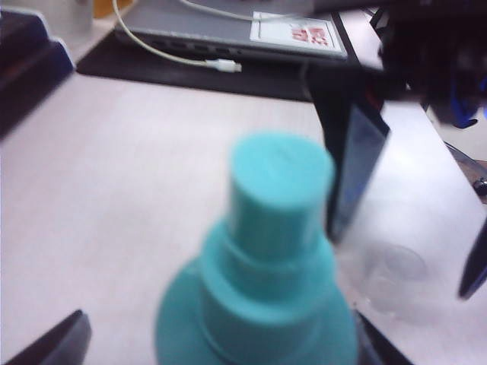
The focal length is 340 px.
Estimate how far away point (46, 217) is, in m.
0.181
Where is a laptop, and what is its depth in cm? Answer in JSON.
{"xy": [175, 26], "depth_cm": 32.9}
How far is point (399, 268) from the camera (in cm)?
17.4
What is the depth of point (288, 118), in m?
0.271
